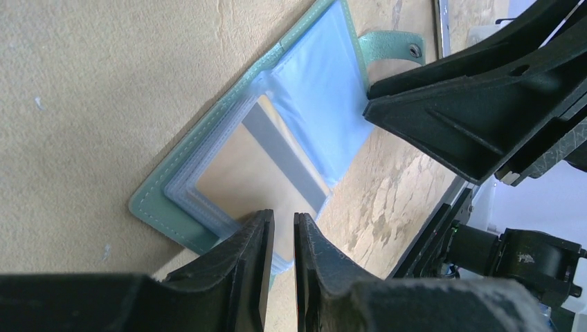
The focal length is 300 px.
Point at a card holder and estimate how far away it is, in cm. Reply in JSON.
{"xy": [266, 152], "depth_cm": 14.7}
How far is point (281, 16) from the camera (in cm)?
15.1
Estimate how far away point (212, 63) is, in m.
0.130
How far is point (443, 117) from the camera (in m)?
0.174
